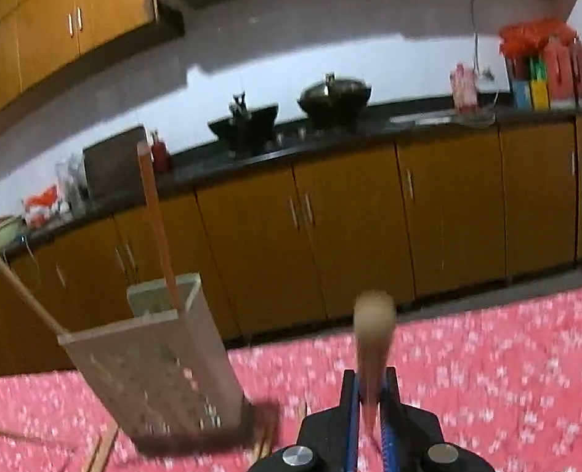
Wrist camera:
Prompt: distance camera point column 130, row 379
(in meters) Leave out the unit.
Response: 0.28

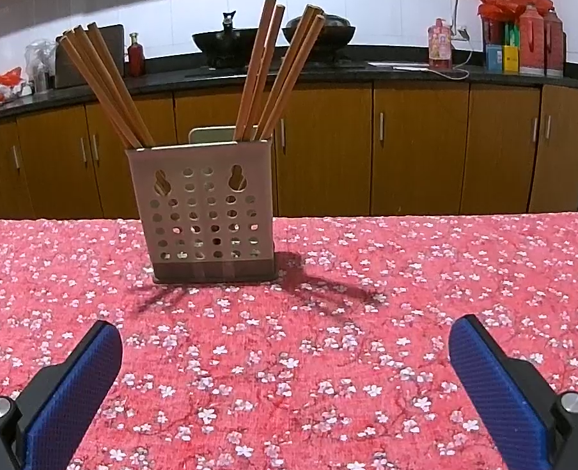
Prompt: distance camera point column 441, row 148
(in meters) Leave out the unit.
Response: 1.52

